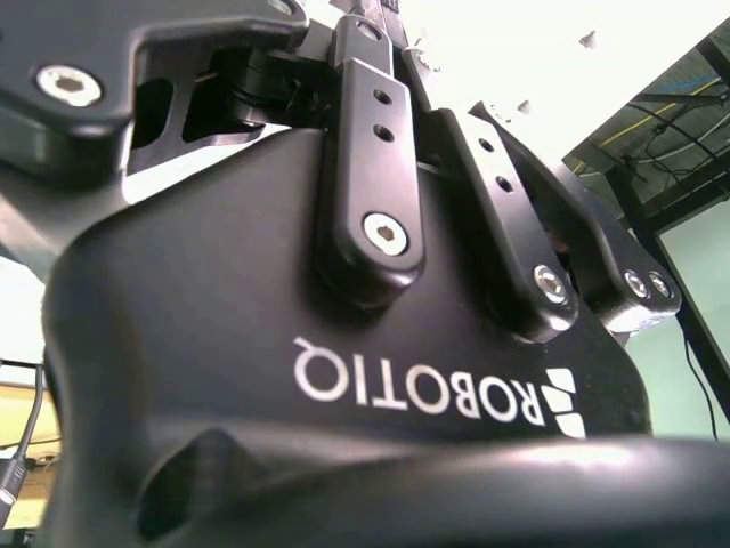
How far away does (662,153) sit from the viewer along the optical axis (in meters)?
1.232

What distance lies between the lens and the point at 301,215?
0.081 meters

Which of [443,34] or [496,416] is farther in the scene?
[443,34]

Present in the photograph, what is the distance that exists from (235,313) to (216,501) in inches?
0.97

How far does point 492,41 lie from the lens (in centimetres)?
17.6

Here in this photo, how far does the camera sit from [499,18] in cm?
17.0

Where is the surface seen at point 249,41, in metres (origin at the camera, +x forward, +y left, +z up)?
(0.105, 0.026, 0.054)

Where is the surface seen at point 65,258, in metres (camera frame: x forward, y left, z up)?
(0.063, 0.042, 0.002)

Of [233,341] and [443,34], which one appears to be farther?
[443,34]

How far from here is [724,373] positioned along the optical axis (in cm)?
116.1

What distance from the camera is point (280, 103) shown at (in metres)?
0.128

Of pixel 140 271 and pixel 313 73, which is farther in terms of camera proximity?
pixel 313 73

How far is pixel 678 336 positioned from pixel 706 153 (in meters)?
0.516

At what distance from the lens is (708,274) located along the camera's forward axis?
1.223m

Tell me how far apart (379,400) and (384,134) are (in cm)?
5.8

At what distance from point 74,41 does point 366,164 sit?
0.052 meters

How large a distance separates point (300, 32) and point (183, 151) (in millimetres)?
43

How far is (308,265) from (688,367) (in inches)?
60.00

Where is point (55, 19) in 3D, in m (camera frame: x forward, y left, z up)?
(0.072, 0.049, 0.041)

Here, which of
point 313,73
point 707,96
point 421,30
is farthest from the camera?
point 707,96

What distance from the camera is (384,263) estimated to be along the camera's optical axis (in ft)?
0.233

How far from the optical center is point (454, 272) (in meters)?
0.089

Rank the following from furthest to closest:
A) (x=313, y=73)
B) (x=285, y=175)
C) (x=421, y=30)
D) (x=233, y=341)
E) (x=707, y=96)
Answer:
(x=707, y=96) > (x=421, y=30) > (x=313, y=73) > (x=285, y=175) > (x=233, y=341)
